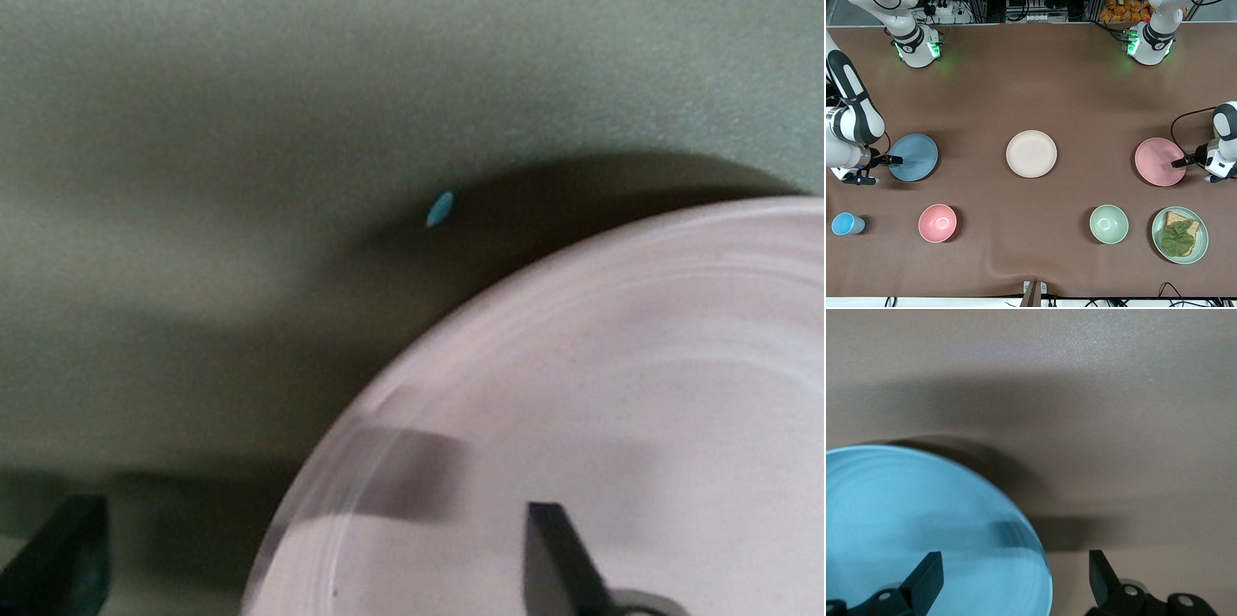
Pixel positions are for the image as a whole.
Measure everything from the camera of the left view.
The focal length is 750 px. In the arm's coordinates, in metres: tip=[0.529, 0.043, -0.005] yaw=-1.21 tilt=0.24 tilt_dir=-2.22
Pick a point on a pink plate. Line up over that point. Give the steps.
Pink plate: pixel (668, 448)
Spot straight below the gripper: (317, 546)
Gap right in the picture: about 0.078 m
Gap up in the picture: about 0.019 m
Picture right, in the arm's axes = (cos(yaw), sin(yaw)) = (cos(-1.21), sin(-1.21)) = (0.353, -0.936)
Picture up, in the arm's axes = (-sin(yaw), cos(yaw)) = (0.936, 0.353)
Move = gap right * picture right + gap up * picture up = 0.078 * (0.353, -0.936) + 0.019 * (0.936, 0.353) = (0.045, -0.066) m
Target = tip + move = (0.529, 0.043) + (0.045, -0.066) = (0.574, -0.023) m
Distance to move = sqrt(0.045^2 + (-0.066)^2) = 0.080 m
Lined up already (within 0.02 m)? 0.080 >= 0.02, so no
